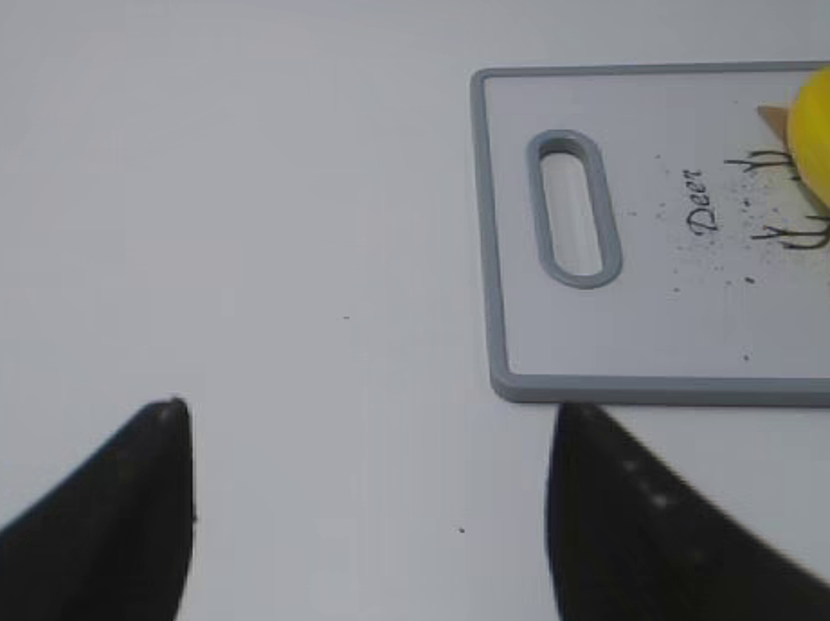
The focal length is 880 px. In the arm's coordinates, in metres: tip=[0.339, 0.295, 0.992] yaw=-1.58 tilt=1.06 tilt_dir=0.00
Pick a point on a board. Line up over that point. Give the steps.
Board: at (638, 350)
Where the gripper would land: below the image
Error right in the image ≈ 0.121 m
Error up in the image ≈ 0.167 m
Image right, in the arm's axes = (cos(yaw), sin(yaw)) = (cos(-1.58), sin(-1.58)) = (-0.009, -1.000)
Image up, in the arm's axes = (-sin(yaw), cos(yaw)) = (1.000, -0.009)
Move = error right * image right + error up * image up = 0.121 * (-0.009, -1.000) + 0.167 * (1.000, -0.009) = (0.166, -0.123) m
Goal = tip + move = (0.339, 0.295) + (0.166, -0.123) = (0.505, 0.172) m
Length of the move = sqrt(0.166^2 + (-0.123)^2) = 0.207 m
Lined up before moving (within 0.02 m)? 0.207 >= 0.02, so no
